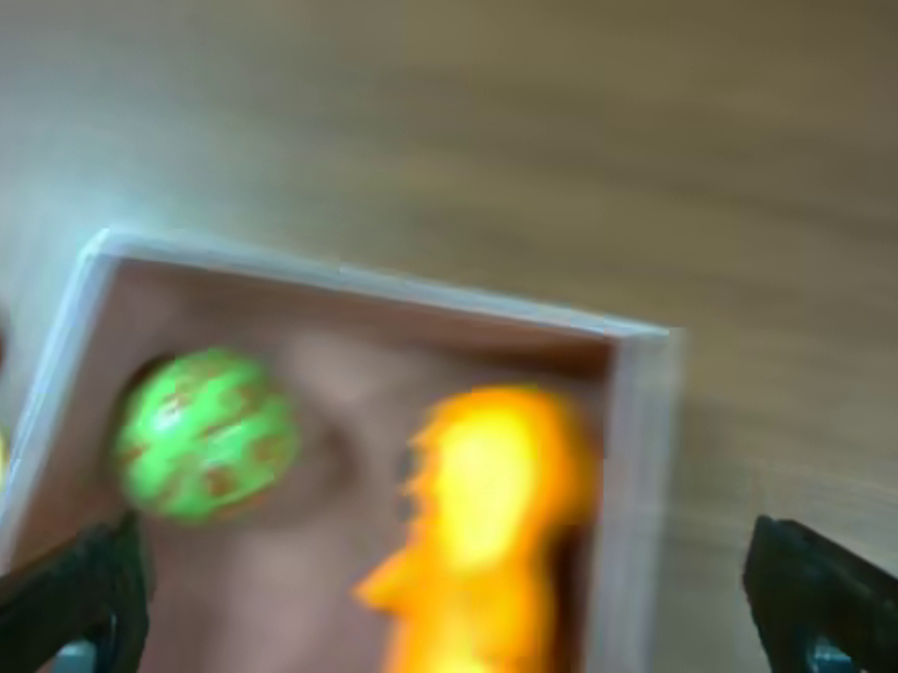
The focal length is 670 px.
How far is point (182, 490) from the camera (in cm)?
24.4
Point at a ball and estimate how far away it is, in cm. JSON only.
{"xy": [206, 433], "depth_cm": 24.0}
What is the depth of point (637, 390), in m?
0.213
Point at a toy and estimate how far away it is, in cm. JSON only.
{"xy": [491, 499], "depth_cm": 22.9}
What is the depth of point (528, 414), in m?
0.240
